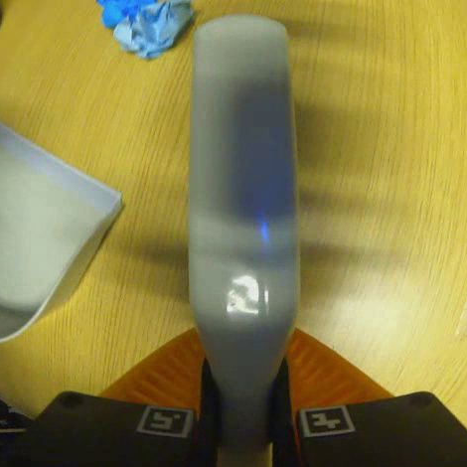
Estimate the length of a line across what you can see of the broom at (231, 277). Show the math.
Actual size ≈ 3.4 cm
Edges: (189, 277), (299, 277)
Size in the image = 299 - 189 = 110 px
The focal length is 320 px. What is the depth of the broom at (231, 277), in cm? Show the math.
Depth = focal length × actual size / size in the image = 320 × 3.4 / 110 = 9.9 cm
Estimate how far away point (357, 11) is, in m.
0.169
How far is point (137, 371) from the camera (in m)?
0.088
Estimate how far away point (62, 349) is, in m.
0.180
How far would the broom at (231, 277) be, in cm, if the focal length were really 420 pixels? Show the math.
Depth = focal length × actual size / size in the image = 420 × 3.4 / 110 = 13.0 cm
